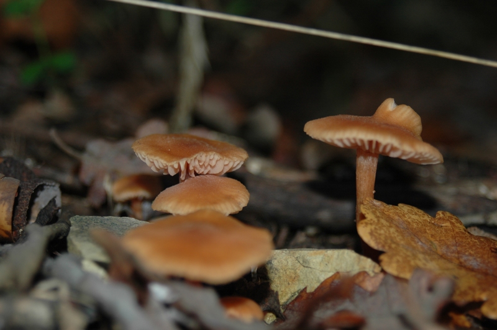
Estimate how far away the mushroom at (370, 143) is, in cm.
46.0
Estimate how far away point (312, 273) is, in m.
0.450
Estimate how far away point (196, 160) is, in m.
0.462
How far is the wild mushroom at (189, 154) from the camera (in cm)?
46.8
